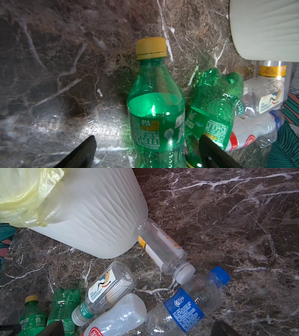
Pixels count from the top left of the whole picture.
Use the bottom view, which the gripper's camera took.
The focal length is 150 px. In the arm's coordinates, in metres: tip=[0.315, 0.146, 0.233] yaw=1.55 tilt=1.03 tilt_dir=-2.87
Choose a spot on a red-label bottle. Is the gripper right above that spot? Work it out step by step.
Red-label bottle: pixel (109, 327)
Spot straight below the gripper: (182, 330)
Error right in the picture ≈ -0.127 m
Error up in the picture ≈ 0.004 m
Picture right, in the arm's axes = (cos(yaw), sin(yaw)) = (cos(1.55), sin(1.55)) = (0.021, 1.000)
Picture up, in the arm's axes = (-sin(yaw), cos(yaw)) = (-1.000, 0.021)
Move = error right × picture right + error up × picture up = -0.127 × (0.021, 1.000) + 0.004 × (-1.000, 0.021) = (-0.007, -0.127) m
Target = tip + move = (0.315, 0.146) + (-0.007, -0.127) = (0.308, 0.019) m
Length of the move = √((-0.007)² + (-0.127)²) = 0.127 m
Lined up (within 0.02 m)? 0.127 ≥ 0.02, so no
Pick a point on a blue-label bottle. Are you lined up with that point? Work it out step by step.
Blue-label bottle: pixel (185, 308)
Spot straight below the gripper: (182, 330)
Error right in the picture ≈ 0.010 m
Error up in the picture ≈ 0.027 m
Picture right, in the arm's axes = (cos(yaw), sin(yaw)) = (cos(1.55), sin(1.55)) = (0.021, 1.000)
Picture up, in the arm's axes = (-sin(yaw), cos(yaw)) = (-1.000, 0.021)
Move = error right × picture right + error up × picture up = 0.010 × (0.021, 1.000) + 0.027 × (-1.000, 0.021) = (-0.027, 0.011) m
Target = tip + move = (0.315, 0.146) + (-0.027, 0.011) = (0.288, 0.157) m
Length of the move = √((-0.027)² + 0.011²) = 0.029 m
Lined up (within 0.02 m)? 0.029 ≥ 0.02, so no
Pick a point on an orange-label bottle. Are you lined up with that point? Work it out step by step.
Orange-label bottle: pixel (163, 246)
Spot straight below the gripper: (182, 330)
Error right in the picture ≈ -0.015 m
Error up in the picture ≈ 0.134 m
Picture right, in the arm's axes = (cos(yaw), sin(yaw)) = (cos(1.55), sin(1.55)) = (0.021, 1.000)
Picture up, in the arm's axes = (-sin(yaw), cos(yaw)) = (-1.000, 0.021)
Move = error right × picture right + error up × picture up = -0.015 × (0.021, 1.000) + 0.134 × (-1.000, 0.021) = (-0.134, -0.012) m
Target = tip + move = (0.315, 0.146) + (-0.134, -0.012) = (0.181, 0.134) m
Length of the move = √((-0.134)² + (-0.012)²) = 0.135 m
Lined up (within 0.02 m)? 0.135 ≥ 0.02, so no
